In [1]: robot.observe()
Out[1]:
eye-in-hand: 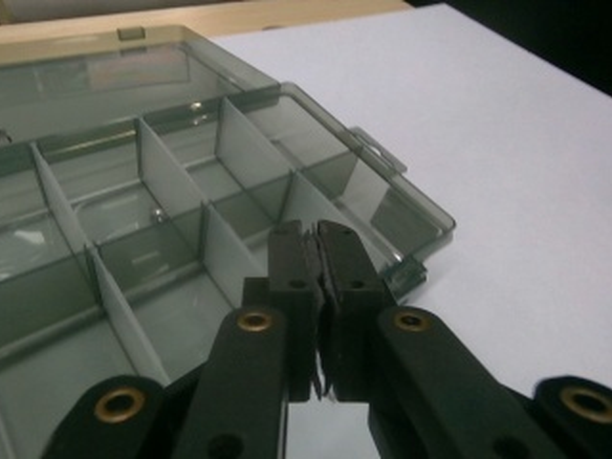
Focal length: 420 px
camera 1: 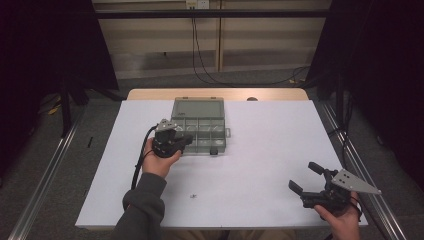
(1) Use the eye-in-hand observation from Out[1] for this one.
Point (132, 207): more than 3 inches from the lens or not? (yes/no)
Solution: Yes.
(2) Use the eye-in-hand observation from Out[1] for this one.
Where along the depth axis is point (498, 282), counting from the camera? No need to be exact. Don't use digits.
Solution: Ten inches.
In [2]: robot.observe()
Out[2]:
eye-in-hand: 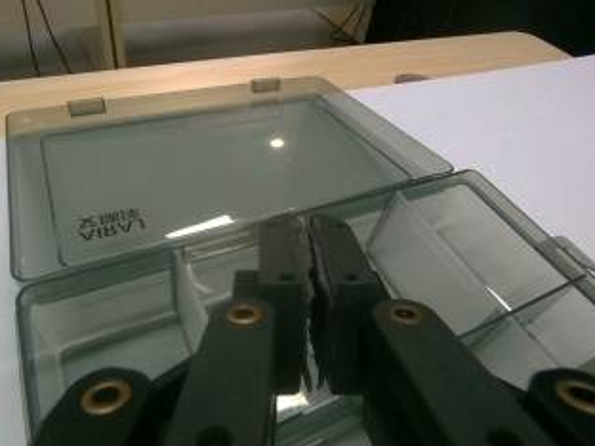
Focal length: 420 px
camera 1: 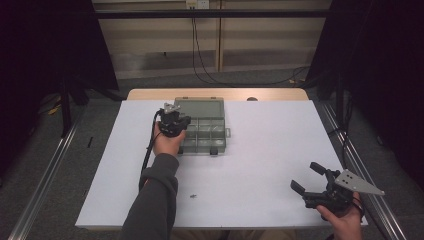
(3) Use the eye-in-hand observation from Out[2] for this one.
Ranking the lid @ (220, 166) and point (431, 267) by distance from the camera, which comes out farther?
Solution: The lid @ (220, 166).
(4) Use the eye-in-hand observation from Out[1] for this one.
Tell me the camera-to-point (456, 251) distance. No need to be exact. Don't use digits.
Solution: Ten inches.
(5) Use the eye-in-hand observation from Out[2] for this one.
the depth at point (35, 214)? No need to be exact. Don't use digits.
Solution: Seven inches.
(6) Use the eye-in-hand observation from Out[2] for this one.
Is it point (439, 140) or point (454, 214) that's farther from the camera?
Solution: Point (439, 140).
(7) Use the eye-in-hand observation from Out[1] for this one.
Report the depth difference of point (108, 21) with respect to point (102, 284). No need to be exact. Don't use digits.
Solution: Nine inches.
